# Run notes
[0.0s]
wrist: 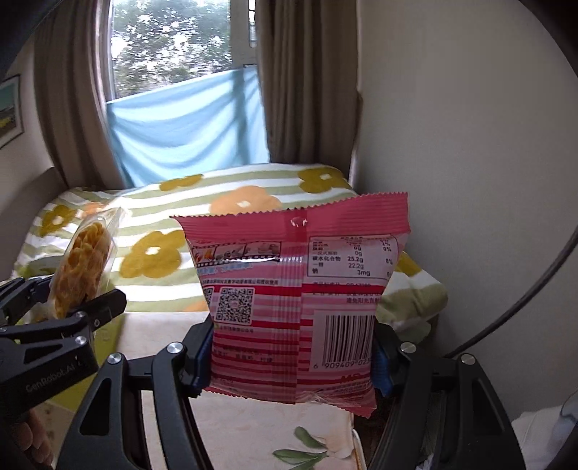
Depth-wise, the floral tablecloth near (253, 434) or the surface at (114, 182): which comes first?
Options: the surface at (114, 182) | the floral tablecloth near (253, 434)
the floral tablecloth near (253, 434)

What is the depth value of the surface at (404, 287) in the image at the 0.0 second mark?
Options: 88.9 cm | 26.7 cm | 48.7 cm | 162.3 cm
48.7 cm

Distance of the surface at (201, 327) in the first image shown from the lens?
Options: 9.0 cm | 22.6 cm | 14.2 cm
9.0 cm

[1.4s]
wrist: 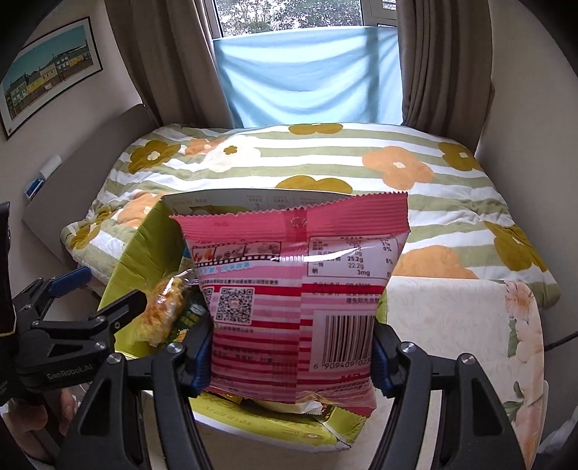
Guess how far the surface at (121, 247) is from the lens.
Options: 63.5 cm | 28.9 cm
63.5 cm

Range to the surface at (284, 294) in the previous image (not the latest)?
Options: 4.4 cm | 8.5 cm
8.5 cm

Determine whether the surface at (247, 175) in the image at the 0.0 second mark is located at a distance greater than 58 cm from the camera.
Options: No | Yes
Yes

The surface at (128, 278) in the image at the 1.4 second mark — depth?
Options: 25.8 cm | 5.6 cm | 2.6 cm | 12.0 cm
25.8 cm

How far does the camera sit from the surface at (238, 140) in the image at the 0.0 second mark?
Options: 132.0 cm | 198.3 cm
132.0 cm

